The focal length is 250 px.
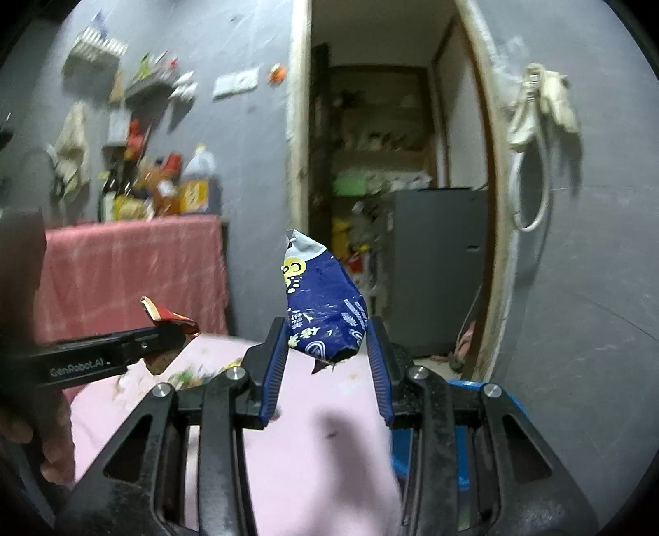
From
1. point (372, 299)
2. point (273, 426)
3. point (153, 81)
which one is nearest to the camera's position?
point (273, 426)

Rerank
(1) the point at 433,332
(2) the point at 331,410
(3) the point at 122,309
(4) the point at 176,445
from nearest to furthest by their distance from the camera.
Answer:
(4) the point at 176,445
(2) the point at 331,410
(3) the point at 122,309
(1) the point at 433,332

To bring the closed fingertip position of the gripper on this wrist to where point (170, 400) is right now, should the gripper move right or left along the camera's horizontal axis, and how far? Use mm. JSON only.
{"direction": "left", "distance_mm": 50}

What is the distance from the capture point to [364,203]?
1.718 metres

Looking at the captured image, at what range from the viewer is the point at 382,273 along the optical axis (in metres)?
1.422

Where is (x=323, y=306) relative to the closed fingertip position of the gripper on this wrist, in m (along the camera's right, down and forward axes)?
(-0.001, -0.013, 0.000)

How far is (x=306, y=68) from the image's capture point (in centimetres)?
71.3

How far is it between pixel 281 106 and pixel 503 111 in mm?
768

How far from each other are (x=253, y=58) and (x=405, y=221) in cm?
92.9

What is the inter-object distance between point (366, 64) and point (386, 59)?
187 millimetres

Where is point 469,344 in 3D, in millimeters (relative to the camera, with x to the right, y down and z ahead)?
(705, 399, 1044)

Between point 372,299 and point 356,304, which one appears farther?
point 372,299

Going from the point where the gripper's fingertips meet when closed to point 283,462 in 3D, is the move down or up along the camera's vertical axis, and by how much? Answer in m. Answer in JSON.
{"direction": "down", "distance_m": 0.167}

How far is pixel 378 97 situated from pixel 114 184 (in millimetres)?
2009

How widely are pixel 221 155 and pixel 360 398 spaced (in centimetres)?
82.2

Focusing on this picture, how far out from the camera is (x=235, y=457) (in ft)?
0.149

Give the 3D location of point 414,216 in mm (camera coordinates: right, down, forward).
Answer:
(396, -201, 1060)

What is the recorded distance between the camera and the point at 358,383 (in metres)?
0.337

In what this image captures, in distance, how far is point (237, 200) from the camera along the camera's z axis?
30.87 inches

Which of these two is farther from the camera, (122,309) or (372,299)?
(372,299)

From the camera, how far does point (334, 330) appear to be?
0.358 ft

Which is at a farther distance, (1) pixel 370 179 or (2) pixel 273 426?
(1) pixel 370 179

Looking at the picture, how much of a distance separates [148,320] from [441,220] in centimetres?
114.5

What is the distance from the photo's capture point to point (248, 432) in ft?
0.771

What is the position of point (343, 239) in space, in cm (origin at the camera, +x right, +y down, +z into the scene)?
(12.9, -15.2, 171.5)

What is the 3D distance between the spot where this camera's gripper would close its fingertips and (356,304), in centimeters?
2.1

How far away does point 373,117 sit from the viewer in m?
1.838
